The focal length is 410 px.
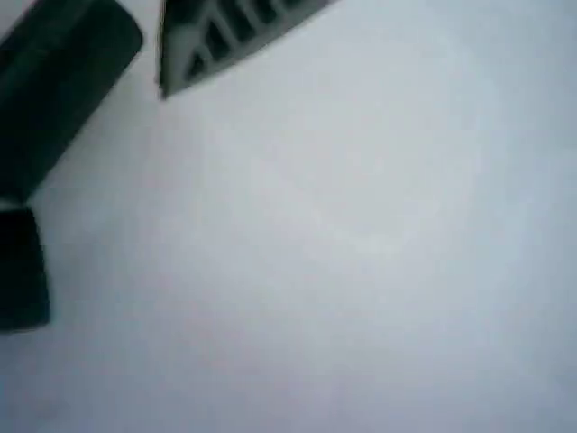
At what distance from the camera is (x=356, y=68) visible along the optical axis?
166 millimetres

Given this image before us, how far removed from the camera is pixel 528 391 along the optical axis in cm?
17.9

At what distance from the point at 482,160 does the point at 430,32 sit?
54 millimetres

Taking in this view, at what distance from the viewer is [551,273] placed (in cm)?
16.8

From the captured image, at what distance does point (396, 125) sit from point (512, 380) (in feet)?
0.40

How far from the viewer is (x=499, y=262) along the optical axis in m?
0.17

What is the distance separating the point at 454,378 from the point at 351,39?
153 mm

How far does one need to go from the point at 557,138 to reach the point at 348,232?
0.09 metres

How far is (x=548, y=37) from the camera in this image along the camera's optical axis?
15.2 centimetres

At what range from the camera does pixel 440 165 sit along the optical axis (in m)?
0.17

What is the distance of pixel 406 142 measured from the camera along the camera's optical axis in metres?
0.17

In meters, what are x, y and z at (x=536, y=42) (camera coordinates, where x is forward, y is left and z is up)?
(0.153, -0.094, 0.062)

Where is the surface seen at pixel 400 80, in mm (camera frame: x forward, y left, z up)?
(163, -47, 51)

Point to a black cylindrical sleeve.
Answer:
(63, 86)

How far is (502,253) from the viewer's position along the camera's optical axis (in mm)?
169
